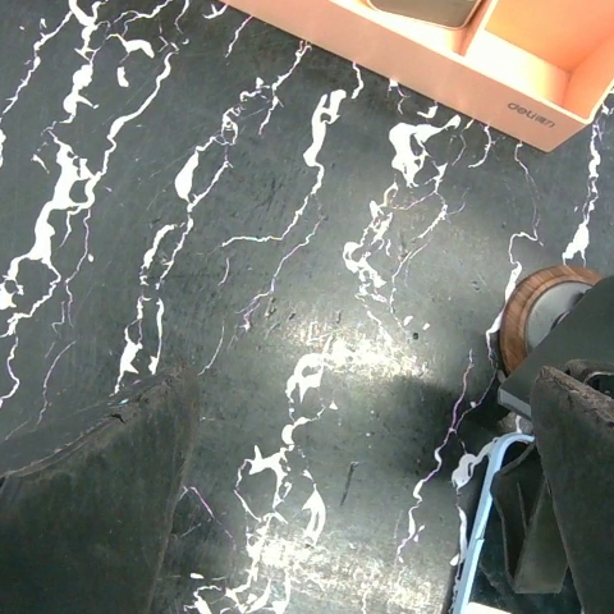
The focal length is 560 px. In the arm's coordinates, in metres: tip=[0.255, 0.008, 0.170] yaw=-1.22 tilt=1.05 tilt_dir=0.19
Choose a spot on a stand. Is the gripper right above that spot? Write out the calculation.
Stand: pixel (608, 333)
Spot straight below the gripper: (292, 389)
Gap right in the picture ≈ 0.157 m
Gap up in the picture ≈ 0.028 m
Picture right, in the arm's axes = (cos(yaw), sin(yaw)) = (cos(-1.22), sin(-1.22)) = (0.344, -0.939)
Picture up, in the arm's axes = (-sin(yaw), cos(yaw)) = (0.939, 0.344)
Move = gap right · picture right + gap up · picture up = 0.157 · (0.344, -0.939) + 0.028 · (0.939, 0.344) = (0.080, -0.138) m
New position = tip + move = (0.255, 0.008) + (0.080, -0.138) = (0.335, -0.130) m
Length of the move = √(0.080² + (-0.138)²) = 0.160 m
Lined up (within 0.02 m)? 0.160 ≥ 0.02, so no
